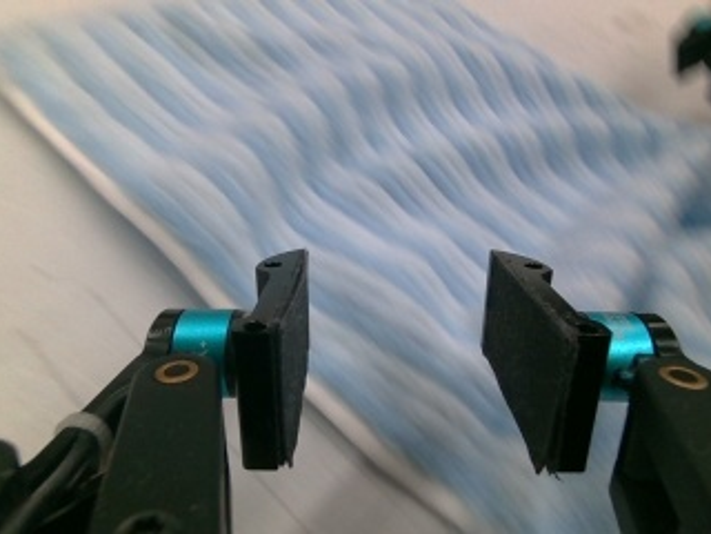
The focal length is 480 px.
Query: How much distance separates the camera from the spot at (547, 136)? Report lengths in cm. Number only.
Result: 23.2
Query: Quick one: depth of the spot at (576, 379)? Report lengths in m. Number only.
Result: 0.071
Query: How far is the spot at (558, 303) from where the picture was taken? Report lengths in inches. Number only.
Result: 3.2
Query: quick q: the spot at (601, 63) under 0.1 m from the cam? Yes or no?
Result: No
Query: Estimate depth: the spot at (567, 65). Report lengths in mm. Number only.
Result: 290
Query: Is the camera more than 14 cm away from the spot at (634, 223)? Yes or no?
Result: Yes
